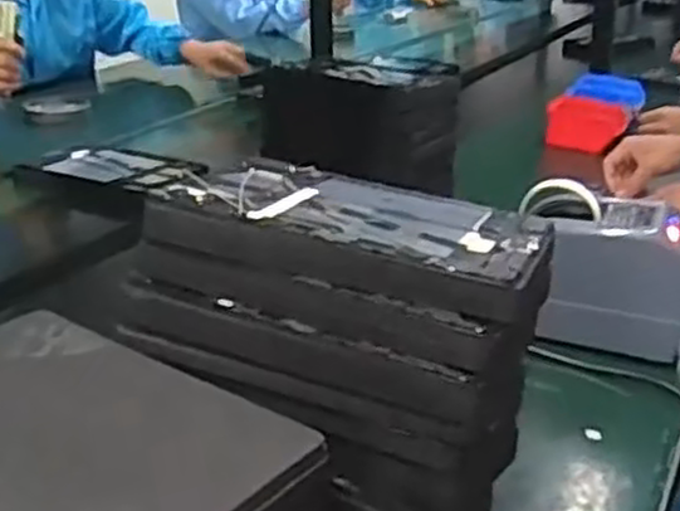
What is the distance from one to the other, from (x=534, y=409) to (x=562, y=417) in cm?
2.5

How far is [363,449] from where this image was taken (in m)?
0.54

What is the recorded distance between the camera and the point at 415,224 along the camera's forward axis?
591mm

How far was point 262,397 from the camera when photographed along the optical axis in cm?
56.3

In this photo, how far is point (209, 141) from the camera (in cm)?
199.2

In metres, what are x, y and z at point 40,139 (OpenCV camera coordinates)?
(-0.514, -0.204, 1.646)

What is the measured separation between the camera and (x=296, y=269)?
54.8 centimetres

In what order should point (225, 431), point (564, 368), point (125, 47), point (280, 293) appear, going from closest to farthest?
1. point (225, 431)
2. point (280, 293)
3. point (564, 368)
4. point (125, 47)

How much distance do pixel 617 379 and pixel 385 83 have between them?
0.55m

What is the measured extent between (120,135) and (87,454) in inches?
62.20

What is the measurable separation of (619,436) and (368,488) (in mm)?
293

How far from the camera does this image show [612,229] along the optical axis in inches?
33.38

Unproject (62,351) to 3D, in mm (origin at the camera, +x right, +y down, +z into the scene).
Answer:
(-166, 58, 574)

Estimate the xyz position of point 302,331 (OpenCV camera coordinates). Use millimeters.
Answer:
(-21, 45, 544)

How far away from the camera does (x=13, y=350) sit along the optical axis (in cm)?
57.1

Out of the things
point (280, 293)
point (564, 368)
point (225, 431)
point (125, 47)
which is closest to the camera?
point (225, 431)

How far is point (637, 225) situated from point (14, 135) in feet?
3.69

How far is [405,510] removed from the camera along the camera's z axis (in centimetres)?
53.7

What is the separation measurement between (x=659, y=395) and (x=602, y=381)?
0.177 ft

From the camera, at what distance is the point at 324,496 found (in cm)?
54.7

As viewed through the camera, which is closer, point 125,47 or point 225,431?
point 225,431

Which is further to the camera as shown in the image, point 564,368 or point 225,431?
point 564,368
